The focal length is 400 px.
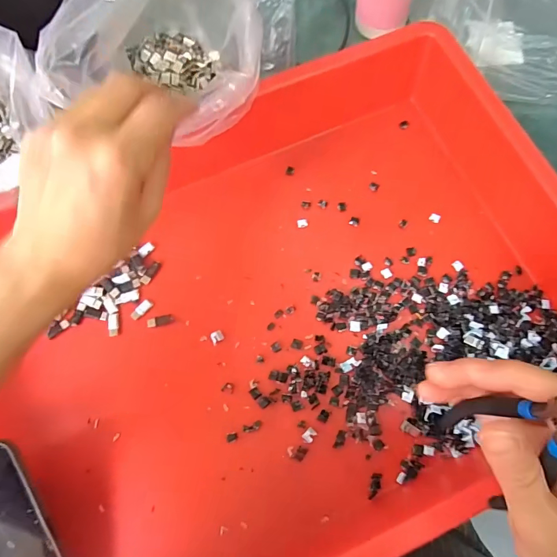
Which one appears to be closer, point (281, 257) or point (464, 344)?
point (464, 344)

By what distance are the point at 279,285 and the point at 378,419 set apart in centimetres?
15.0

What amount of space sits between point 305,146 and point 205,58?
0.121 metres

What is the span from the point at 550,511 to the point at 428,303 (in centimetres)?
21.2

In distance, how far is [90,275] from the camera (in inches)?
9.12

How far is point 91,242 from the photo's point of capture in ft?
0.728

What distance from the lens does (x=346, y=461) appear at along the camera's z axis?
317 millimetres

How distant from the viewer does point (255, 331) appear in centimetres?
36.4

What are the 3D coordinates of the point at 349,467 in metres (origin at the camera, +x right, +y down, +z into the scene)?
(0.059, 0.155, 0.314)

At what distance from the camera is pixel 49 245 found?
219mm

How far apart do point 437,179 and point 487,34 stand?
0.156 meters

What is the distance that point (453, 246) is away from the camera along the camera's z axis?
37.5cm

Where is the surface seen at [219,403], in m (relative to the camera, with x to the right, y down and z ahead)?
(-0.050, 0.109, 0.346)

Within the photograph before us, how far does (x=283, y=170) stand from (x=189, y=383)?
22.7 cm

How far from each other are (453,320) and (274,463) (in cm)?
19.8

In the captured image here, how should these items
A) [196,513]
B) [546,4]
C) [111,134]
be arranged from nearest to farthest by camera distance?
[111,134] < [196,513] < [546,4]

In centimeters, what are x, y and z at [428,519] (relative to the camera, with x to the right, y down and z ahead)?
(9.7, 15.5, 24.1)

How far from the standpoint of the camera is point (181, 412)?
0.348 metres

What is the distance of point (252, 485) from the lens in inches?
12.50

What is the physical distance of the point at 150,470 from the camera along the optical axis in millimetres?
334

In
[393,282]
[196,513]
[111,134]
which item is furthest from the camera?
[393,282]

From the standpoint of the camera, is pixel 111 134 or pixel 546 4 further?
pixel 546 4
